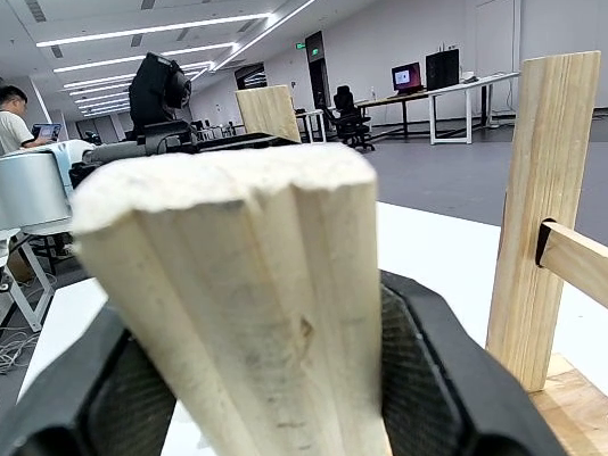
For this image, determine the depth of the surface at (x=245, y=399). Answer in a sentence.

The z-distance from the camera to the surface at (x=245, y=399) is 7cm.

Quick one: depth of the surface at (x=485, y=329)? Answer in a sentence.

Looking through the camera, the surface at (x=485, y=329) is about 33cm away.

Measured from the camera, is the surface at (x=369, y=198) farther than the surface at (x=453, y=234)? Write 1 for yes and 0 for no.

0

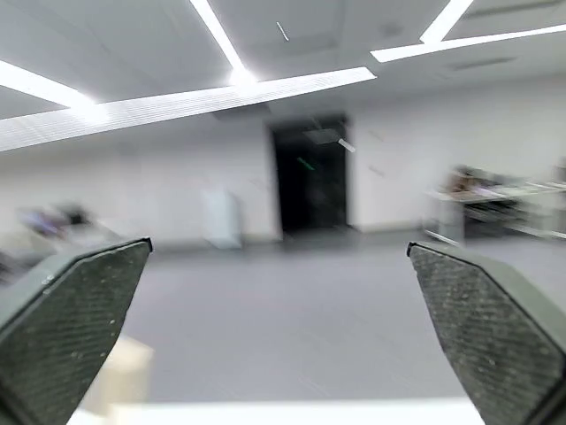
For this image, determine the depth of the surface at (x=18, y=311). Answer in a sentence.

The z-distance from the camera to the surface at (x=18, y=311) is 5cm.

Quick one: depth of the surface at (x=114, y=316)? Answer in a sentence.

Looking through the camera, the surface at (x=114, y=316) is about 7cm away.

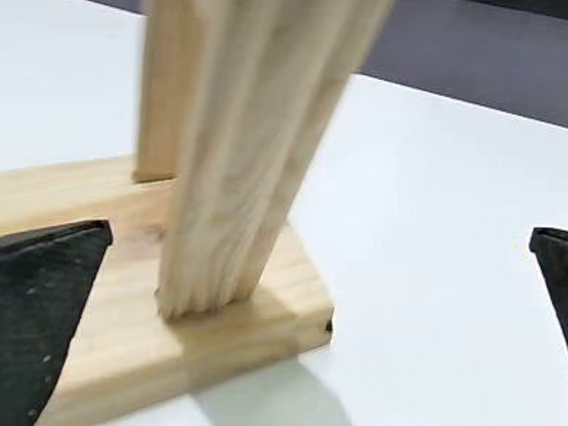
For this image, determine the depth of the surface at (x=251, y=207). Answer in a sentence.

The z-distance from the camera to the surface at (x=251, y=207) is 15cm.

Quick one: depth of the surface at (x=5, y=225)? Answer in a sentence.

Looking through the camera, the surface at (x=5, y=225) is about 22cm away.

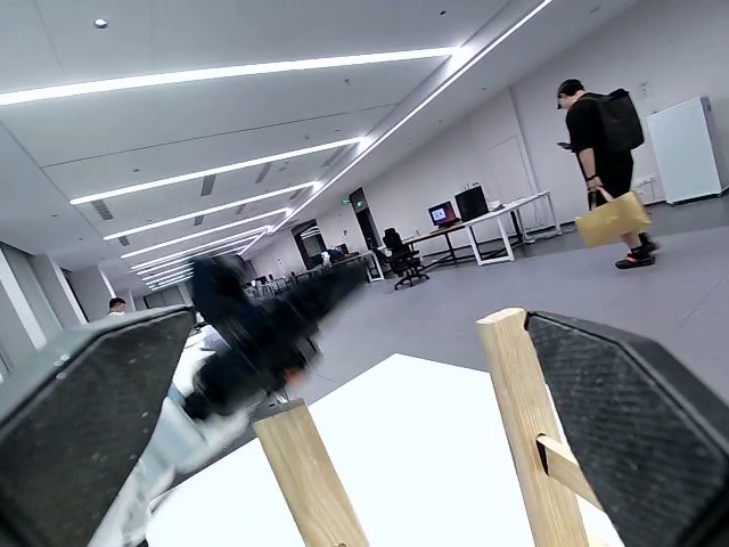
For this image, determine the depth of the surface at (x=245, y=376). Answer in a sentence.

The z-distance from the camera to the surface at (x=245, y=376) is 22cm.

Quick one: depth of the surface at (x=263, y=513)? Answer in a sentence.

Looking through the camera, the surface at (x=263, y=513) is about 50cm away.

